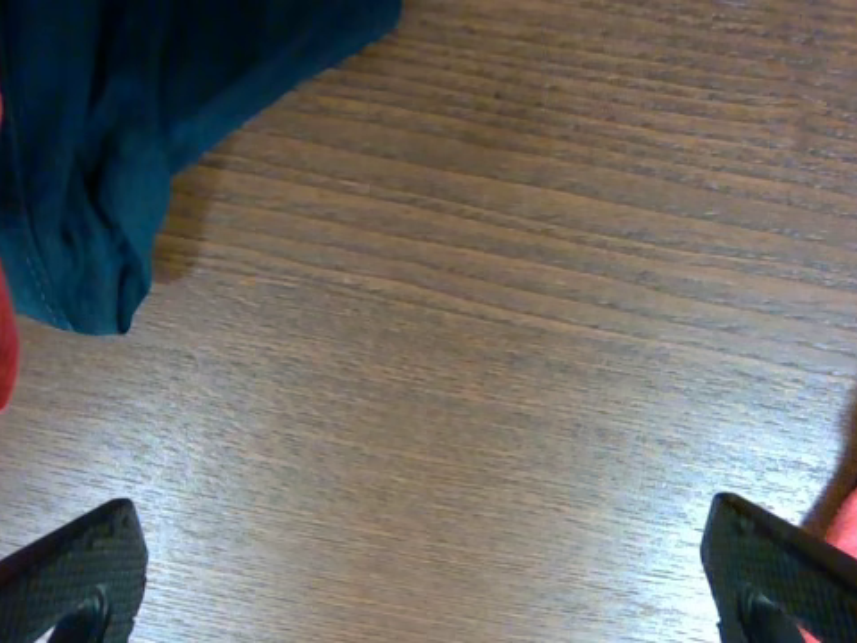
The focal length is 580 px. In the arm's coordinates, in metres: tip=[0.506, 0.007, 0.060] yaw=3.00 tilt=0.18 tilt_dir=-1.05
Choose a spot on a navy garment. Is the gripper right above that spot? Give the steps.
Navy garment: pixel (134, 77)
Going straight down, the gripper lands at: (453, 371)
Gap right in the picture ≈ -0.067 m
Gap up in the picture ≈ 0.073 m
Picture right, in the arm's axes = (cos(yaw), sin(yaw)) = (cos(3.00), sin(3.00)) = (-0.990, 0.141)
Picture up, in the arm's axes = (-sin(yaw), cos(yaw)) = (-0.141, -0.990)
Move = gap right × picture right + gap up × picture up = -0.067 × (-0.990, 0.141) + 0.073 × (-0.141, -0.990) = (0.056, -0.082) m
New position = tip + move = (0.506, 0.007) + (0.056, -0.082) = (0.562, -0.075) m
Distance to move = √(0.056² + (-0.082)²) = 0.099 m
Lined up (within 0.02 m)? 0.099 ≥ 0.02, so no
